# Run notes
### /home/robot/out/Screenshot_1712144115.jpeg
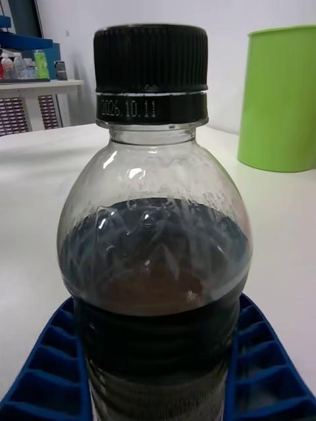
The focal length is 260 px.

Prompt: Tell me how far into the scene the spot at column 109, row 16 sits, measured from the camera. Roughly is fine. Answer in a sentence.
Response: From the viewpoint of this photo, the spot at column 109, row 16 is 1259 mm away.

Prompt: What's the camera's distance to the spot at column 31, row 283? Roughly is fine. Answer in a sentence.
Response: The spot at column 31, row 283 is at a depth of 243 mm.

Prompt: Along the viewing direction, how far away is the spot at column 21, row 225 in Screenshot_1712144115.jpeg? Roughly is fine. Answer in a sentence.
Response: Measured from the camera, the spot at column 21, row 225 in Screenshot_1712144115.jpeg is 337 mm away.

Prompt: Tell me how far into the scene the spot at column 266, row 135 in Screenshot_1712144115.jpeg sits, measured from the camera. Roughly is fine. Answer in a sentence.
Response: Judging by eye, the spot at column 266, row 135 in Screenshot_1712144115.jpeg is 465 mm from the camera.

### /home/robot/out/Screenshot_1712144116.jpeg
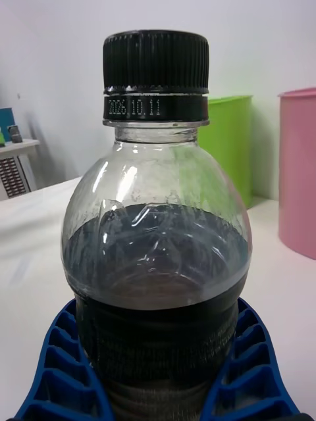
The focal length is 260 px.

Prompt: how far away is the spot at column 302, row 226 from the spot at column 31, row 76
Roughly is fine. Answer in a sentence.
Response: The direct distance between the spot at column 31, row 76 and the spot at column 302, row 226 works out to 1843 mm.

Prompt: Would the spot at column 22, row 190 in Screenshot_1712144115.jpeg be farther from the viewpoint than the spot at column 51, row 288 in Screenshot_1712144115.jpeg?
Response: yes

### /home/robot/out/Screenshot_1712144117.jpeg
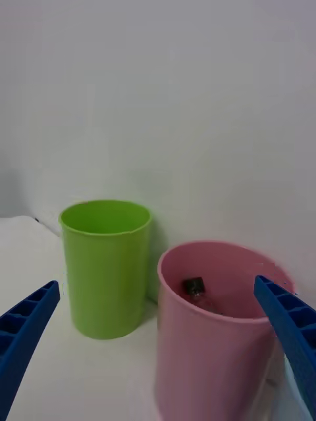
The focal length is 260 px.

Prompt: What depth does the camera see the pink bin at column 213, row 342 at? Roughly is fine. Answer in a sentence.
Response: The pink bin at column 213, row 342 has a depth from the camera of 266 mm.

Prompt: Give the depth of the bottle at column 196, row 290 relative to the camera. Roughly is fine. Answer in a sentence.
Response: The bottle at column 196, row 290 has a depth from the camera of 385 mm.

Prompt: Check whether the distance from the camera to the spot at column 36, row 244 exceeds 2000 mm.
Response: no

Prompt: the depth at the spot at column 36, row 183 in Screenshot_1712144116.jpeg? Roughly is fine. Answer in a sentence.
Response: The photo places the spot at column 36, row 183 in Screenshot_1712144116.jpeg at a depth of 2771 mm.

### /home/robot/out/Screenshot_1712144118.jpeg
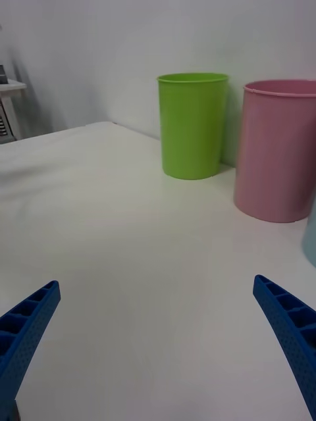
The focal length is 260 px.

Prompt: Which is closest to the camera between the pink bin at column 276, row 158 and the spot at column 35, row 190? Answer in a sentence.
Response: Between the pink bin at column 276, row 158 and the spot at column 35, row 190, the lens is nearest to the pink bin at column 276, row 158.

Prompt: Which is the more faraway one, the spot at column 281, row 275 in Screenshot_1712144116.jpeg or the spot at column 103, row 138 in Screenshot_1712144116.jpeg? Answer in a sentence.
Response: Comparing the spot at column 103, row 138 in Screenshot_1712144116.jpeg and the spot at column 281, row 275 in Screenshot_1712144116.jpeg, the more distant object is the spot at column 103, row 138 in Screenshot_1712144116.jpeg.

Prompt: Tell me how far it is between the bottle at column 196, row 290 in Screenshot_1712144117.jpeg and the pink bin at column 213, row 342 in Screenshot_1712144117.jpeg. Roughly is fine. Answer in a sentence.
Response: The distance from the bottle at column 196, row 290 in Screenshot_1712144117.jpeg to the pink bin at column 213, row 342 in Screenshot_1712144117.jpeg is 121 mm.

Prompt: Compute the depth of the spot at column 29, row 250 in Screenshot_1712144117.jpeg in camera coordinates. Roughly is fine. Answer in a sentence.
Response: From the lens, the spot at column 29, row 250 in Screenshot_1712144117.jpeg is about 769 mm away.

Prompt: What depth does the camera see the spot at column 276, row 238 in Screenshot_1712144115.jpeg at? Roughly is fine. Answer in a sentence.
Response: Measured from the camera, the spot at column 276, row 238 in Screenshot_1712144115.jpeg is 298 mm away.

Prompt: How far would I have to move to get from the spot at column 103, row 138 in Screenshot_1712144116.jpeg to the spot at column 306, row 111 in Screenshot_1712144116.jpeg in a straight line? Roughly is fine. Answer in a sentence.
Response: In the real scene, the spot at column 103, row 138 in Screenshot_1712144116.jpeg and the spot at column 306, row 111 in Screenshot_1712144116.jpeg are separated by 959 mm, point to point.

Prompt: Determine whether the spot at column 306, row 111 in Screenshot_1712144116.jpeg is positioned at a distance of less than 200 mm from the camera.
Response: no

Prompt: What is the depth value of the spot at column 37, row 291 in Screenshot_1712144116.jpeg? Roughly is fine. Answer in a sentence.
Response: The spot at column 37, row 291 in Screenshot_1712144116.jpeg lies at roughly 396 mm from the camera.

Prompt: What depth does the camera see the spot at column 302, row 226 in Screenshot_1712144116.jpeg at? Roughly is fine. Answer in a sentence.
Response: Looking through the camera, the spot at column 302, row 226 in Screenshot_1712144116.jpeg is about 368 mm away.

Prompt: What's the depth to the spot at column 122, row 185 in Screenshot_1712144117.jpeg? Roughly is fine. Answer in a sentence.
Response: Judging by eye, the spot at column 122, row 185 in Screenshot_1712144117.jpeg is 558 mm from the camera.

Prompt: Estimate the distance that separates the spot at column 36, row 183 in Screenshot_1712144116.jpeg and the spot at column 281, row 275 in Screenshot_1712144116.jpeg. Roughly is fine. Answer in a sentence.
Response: The 3D distance between the spot at column 36, row 183 in Screenshot_1712144116.jpeg and the spot at column 281, row 275 in Screenshot_1712144116.jpeg comes to 2849 mm.

